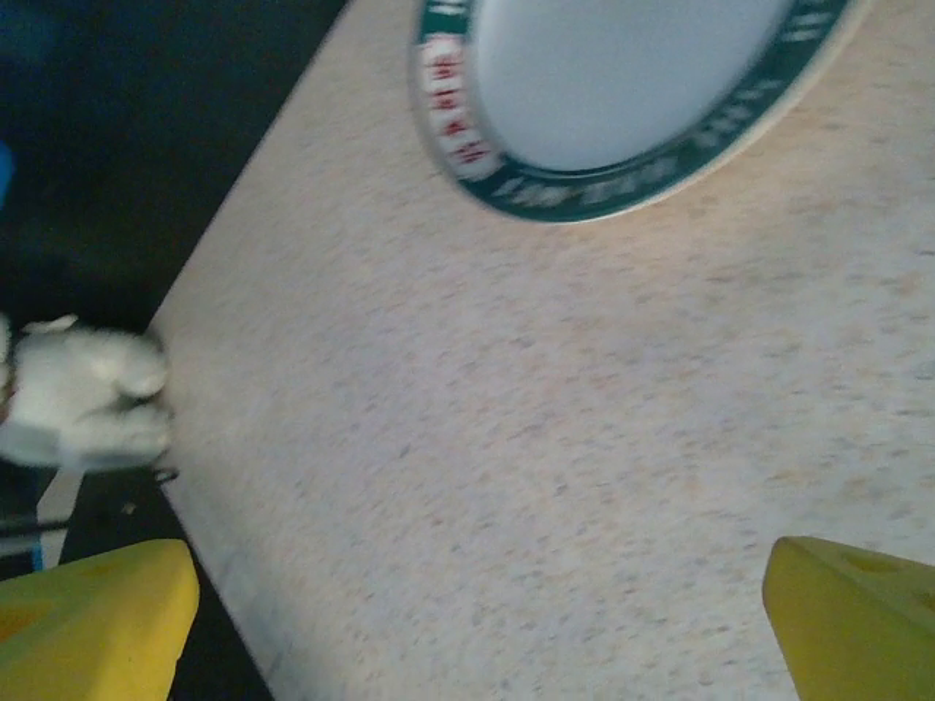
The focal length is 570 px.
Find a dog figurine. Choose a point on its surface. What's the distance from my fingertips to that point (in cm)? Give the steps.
Where the fingertips would meet: pixel (478, 568), depth ≈ 9.3 cm
Dog figurine: pixel (79, 412), depth ≈ 48.6 cm
Forward = object depth - fingertip depth = 48.6 - 9.3 = 39.3 cm
Right of the fingertips ≈ -33.6 cm
Down from the fingertips ≈ 1.4 cm
Straight-line distance = √(forward² + right² + down²) = √(39.3² + (-33.6)² + 1.4²) = 51.7 cm
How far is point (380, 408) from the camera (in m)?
0.342
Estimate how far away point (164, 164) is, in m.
0.432
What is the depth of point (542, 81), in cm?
26.9
